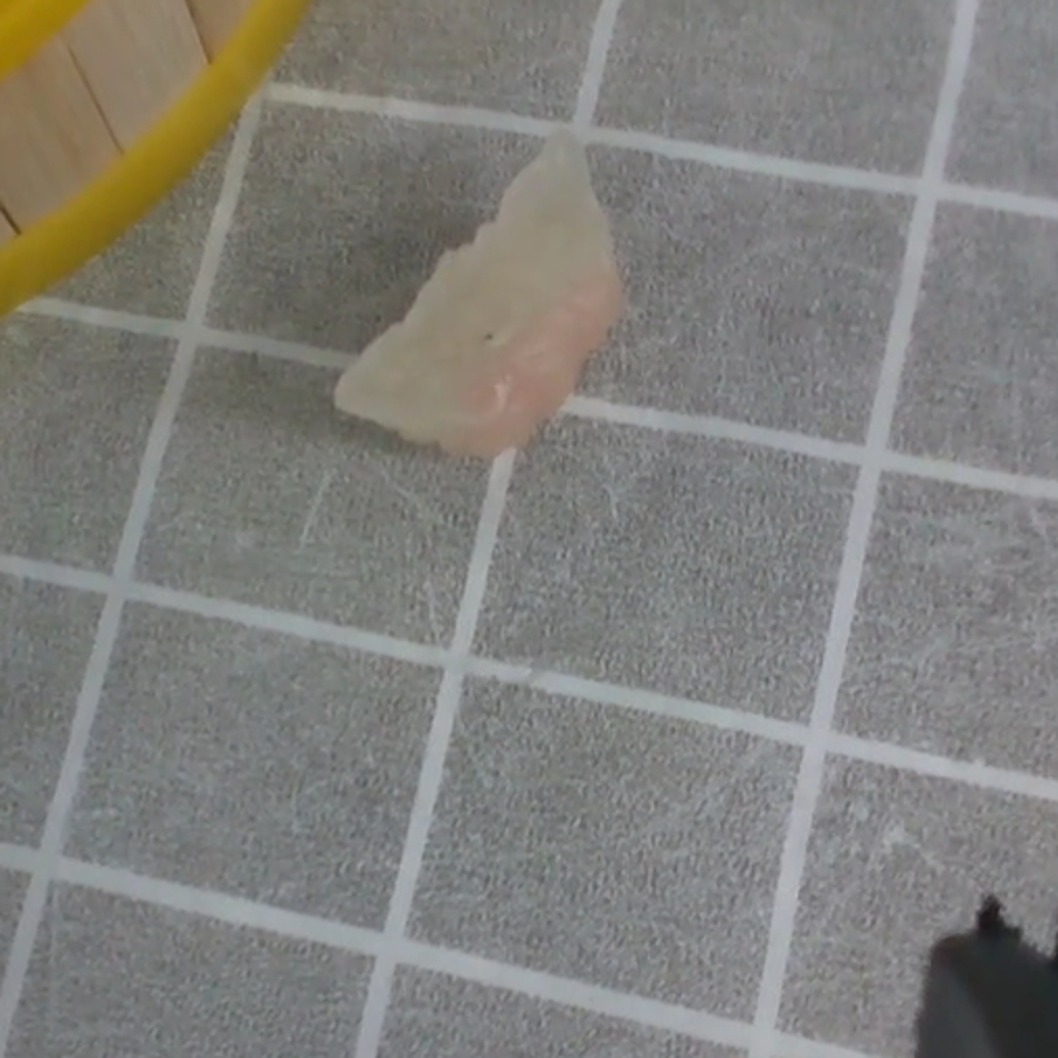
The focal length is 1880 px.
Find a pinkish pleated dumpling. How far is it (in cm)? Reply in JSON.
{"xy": [463, 378], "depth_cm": 25.0}
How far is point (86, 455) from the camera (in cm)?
27.8
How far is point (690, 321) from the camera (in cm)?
26.8
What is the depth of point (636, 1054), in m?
0.25
